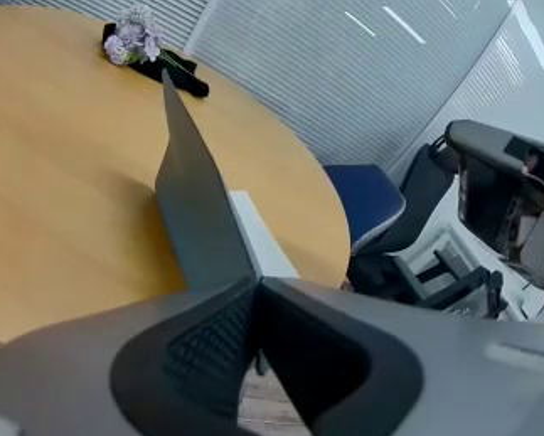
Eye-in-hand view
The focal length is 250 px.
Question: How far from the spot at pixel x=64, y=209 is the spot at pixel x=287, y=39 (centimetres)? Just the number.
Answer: 95.9

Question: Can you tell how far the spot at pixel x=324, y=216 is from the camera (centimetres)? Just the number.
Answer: 53.8

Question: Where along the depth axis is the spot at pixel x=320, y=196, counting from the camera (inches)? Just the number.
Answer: 23.8

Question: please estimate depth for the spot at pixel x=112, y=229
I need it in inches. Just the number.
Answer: 8.9

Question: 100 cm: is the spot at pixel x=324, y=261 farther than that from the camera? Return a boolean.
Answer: false

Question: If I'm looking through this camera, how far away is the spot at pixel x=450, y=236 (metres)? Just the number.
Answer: 1.443

